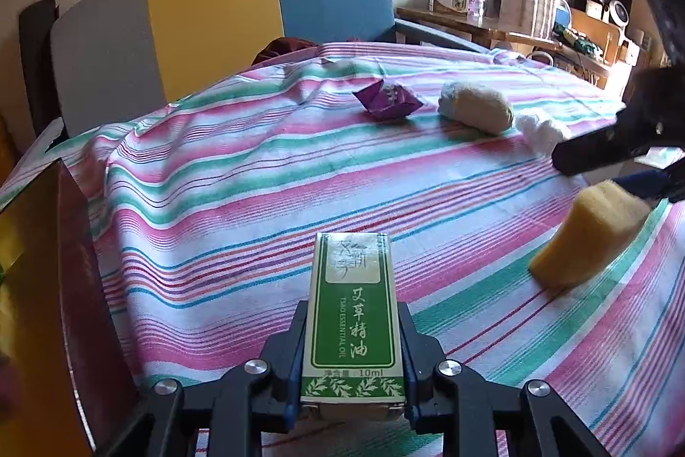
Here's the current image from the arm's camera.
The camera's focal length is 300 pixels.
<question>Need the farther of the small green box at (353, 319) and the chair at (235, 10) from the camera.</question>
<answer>the chair</answer>
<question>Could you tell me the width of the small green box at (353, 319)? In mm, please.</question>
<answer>30mm</answer>
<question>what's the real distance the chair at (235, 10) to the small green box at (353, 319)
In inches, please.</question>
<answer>35.7in</answer>
